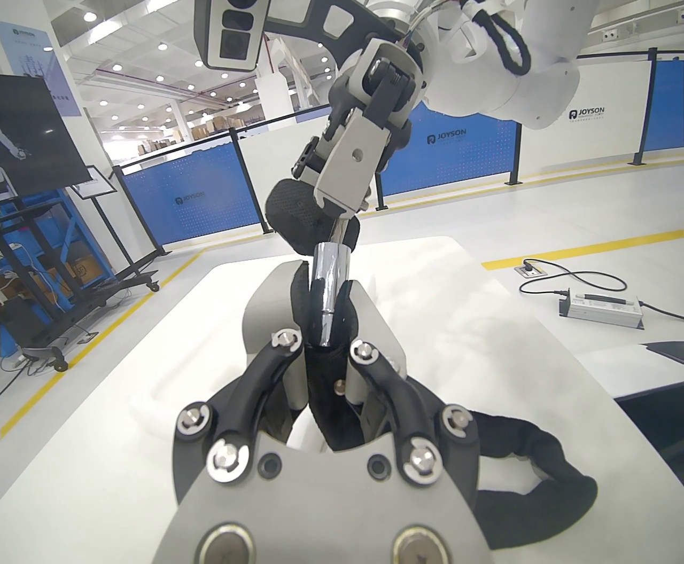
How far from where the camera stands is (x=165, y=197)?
3.18 meters

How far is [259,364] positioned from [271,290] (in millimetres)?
35

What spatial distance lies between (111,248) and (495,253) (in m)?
3.77

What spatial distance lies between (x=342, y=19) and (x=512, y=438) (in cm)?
33.2

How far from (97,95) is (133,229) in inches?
101.91

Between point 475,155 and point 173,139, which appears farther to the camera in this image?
point 173,139

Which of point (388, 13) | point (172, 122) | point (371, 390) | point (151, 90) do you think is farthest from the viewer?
point (172, 122)

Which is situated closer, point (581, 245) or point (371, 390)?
point (371, 390)

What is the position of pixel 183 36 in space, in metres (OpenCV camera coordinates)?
(-2.143, -3.729, 3.494)

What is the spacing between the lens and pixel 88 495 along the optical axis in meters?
0.21

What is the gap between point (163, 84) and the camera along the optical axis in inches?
175.69

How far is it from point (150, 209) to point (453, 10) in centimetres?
398.1

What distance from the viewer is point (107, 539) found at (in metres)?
0.18

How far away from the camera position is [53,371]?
152.2 cm

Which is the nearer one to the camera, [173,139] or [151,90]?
[151,90]

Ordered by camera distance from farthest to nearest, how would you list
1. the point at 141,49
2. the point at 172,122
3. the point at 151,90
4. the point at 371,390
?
the point at 172,122 → the point at 151,90 → the point at 141,49 → the point at 371,390

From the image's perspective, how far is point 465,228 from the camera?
2.08 meters

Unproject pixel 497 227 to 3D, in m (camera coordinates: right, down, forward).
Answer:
(1.337, -0.465, 1.971)

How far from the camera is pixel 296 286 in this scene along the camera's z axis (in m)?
0.12

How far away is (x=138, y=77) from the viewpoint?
4.02 metres

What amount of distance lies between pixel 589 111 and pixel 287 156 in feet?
10.48

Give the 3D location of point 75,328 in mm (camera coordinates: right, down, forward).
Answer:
(-2130, 353, 2040)

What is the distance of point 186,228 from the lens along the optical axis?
3396 mm
